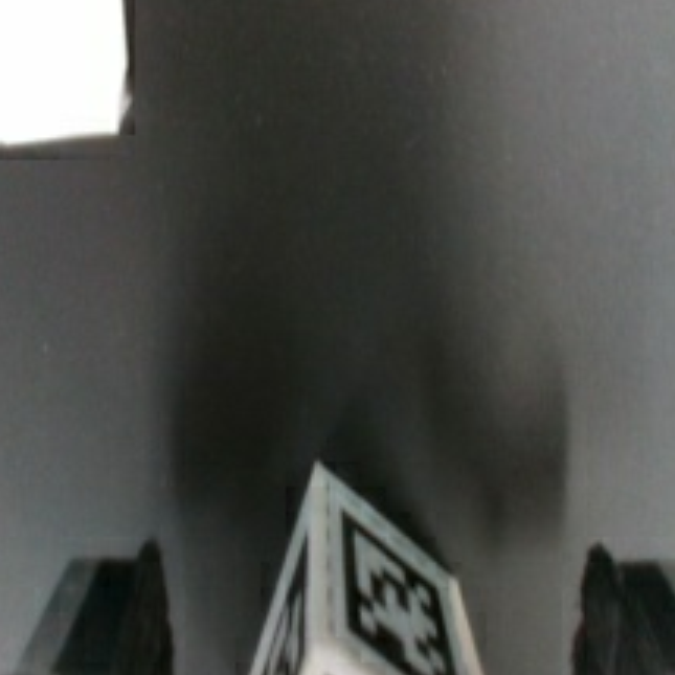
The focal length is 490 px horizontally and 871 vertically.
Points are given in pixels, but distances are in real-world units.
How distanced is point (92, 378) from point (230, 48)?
4.0cm

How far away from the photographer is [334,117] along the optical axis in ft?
0.27

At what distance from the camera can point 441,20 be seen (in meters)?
0.08

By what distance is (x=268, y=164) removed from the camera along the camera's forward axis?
82 mm

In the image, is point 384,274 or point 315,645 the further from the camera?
point 384,274

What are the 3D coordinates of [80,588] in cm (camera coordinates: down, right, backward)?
(1.9, -3.5, -6.9)

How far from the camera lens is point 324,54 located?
0.08 meters

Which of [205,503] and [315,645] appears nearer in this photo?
[315,645]

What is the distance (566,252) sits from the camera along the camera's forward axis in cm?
8.6

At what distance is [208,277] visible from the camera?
8.5 centimetres

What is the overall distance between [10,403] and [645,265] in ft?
0.37

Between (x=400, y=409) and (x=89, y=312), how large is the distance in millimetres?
55

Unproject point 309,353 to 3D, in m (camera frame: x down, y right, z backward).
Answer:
(0.002, -0.005, -0.087)

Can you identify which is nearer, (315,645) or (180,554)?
(315,645)

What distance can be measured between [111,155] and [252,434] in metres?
0.04

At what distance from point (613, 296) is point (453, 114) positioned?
3.5 centimetres

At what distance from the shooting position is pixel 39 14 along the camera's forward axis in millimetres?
77

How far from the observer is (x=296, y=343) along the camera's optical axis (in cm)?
8.7

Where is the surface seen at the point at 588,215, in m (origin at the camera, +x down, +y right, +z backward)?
(-0.012, 0.043, -0.085)

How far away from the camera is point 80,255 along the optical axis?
0.273 feet

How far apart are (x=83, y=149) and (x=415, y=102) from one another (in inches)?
2.13
